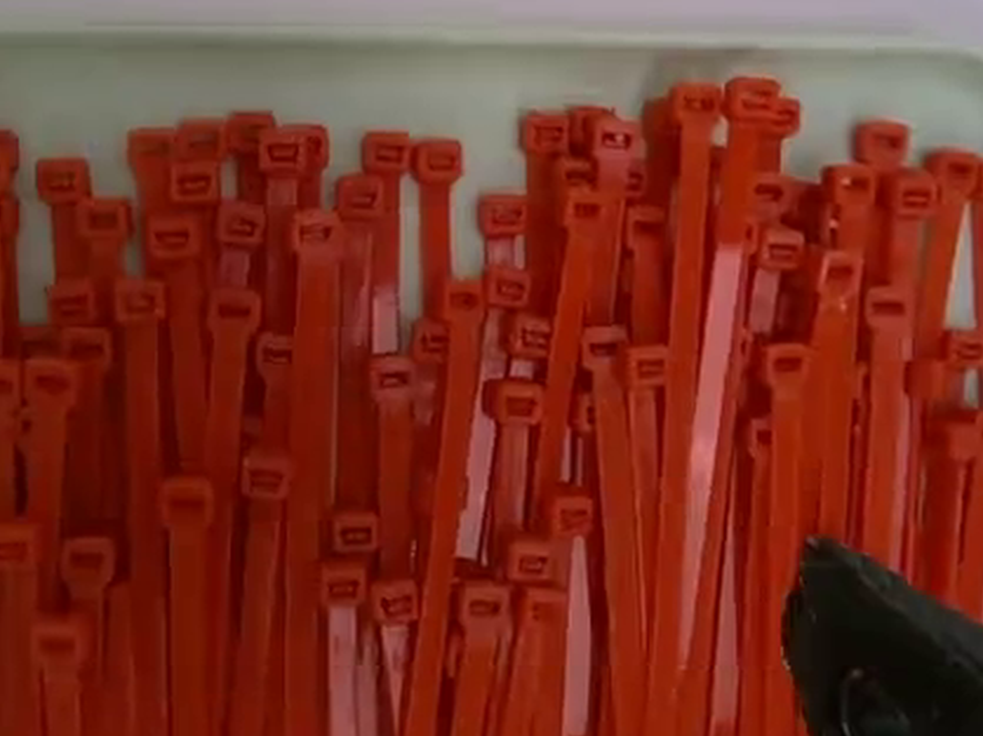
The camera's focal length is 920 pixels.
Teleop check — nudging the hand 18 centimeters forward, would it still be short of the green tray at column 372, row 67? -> No.
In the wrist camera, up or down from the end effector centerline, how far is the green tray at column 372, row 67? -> Should be 2.7 centimeters up.
